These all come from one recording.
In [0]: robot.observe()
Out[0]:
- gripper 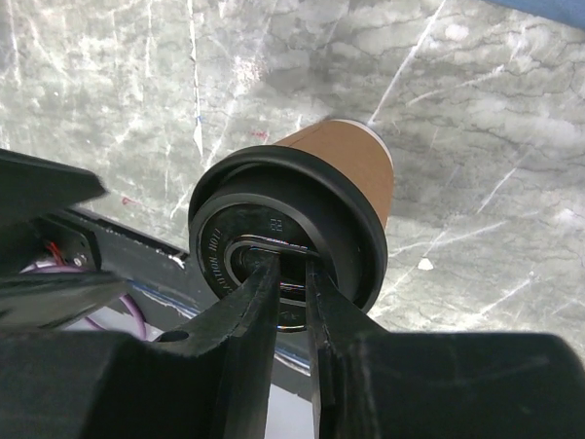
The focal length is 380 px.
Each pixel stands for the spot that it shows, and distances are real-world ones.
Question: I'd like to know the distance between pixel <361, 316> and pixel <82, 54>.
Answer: about 30.4cm

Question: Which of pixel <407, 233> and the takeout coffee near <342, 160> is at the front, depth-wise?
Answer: the takeout coffee near <342, 160>

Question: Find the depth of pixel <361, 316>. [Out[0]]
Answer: about 8.7cm

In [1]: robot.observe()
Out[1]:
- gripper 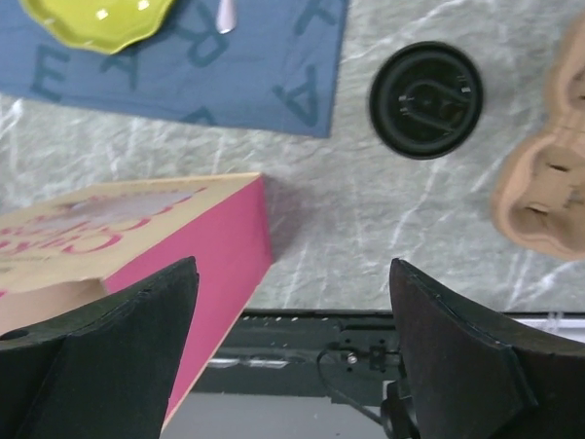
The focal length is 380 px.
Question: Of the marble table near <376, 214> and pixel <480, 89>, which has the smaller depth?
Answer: pixel <480, 89>

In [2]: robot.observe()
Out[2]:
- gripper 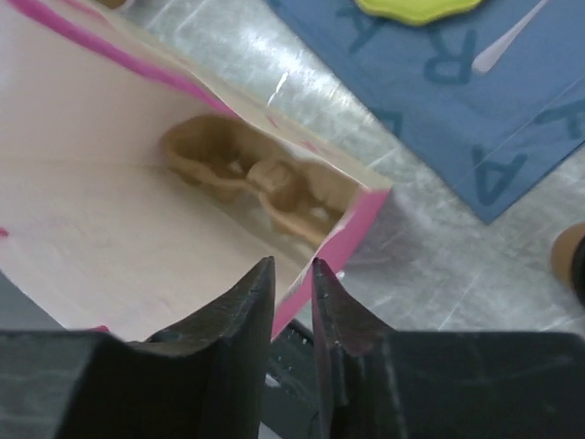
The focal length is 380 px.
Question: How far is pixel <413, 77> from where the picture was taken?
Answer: about 37.7cm

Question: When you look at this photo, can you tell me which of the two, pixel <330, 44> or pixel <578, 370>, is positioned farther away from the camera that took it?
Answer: pixel <330, 44>

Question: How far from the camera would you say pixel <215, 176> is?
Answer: about 36.3cm

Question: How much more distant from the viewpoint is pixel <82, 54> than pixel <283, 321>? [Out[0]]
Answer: about 12.8cm

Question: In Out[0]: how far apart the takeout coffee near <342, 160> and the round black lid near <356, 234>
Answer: about 3.3cm

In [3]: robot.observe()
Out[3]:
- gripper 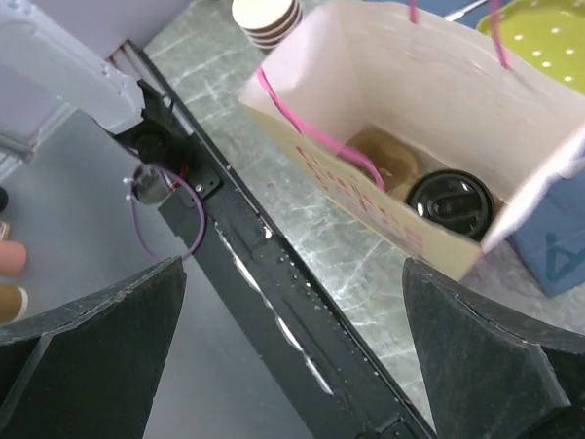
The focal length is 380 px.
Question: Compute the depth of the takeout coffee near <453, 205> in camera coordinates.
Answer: about 37.4cm

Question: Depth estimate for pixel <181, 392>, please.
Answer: about 55.2cm

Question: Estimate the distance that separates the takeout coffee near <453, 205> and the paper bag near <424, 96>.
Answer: about 11.0cm

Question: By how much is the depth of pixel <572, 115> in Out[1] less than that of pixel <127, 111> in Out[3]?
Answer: 18.9cm

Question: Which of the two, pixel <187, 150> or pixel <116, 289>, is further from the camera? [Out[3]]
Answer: pixel <187, 150>

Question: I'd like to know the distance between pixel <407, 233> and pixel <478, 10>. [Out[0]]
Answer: about 12.4cm

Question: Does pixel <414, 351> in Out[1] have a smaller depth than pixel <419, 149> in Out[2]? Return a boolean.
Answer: true

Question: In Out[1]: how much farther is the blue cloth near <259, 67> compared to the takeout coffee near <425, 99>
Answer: about 11.2cm

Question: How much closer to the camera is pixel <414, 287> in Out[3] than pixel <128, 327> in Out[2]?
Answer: 6.8cm

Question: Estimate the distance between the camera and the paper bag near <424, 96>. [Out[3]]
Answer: about 35.9cm

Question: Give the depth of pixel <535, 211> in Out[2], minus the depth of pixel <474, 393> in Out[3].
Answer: 27.5cm

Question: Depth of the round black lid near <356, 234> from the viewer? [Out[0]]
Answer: about 14.0cm

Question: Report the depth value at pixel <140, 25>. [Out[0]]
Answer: about 25.3cm

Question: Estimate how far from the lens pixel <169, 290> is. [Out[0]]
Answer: about 39.1cm

